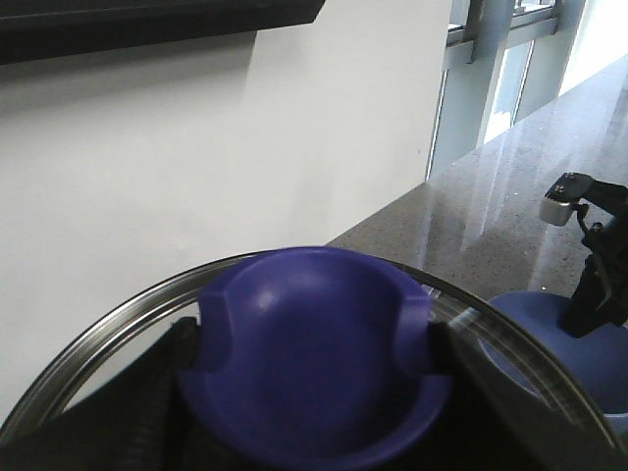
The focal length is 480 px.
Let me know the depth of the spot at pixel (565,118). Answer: 113.4 centimetres.
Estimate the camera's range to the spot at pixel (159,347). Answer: 10.1 centimetres.
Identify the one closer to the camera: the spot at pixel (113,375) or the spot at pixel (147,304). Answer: The spot at pixel (113,375).
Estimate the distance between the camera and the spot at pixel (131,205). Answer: 39.5 centimetres.
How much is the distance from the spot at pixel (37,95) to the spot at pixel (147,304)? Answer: 21.0 centimetres.
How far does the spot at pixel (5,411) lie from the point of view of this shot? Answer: 37.4 centimetres.
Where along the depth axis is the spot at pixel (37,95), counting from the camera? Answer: 31.3 centimetres.
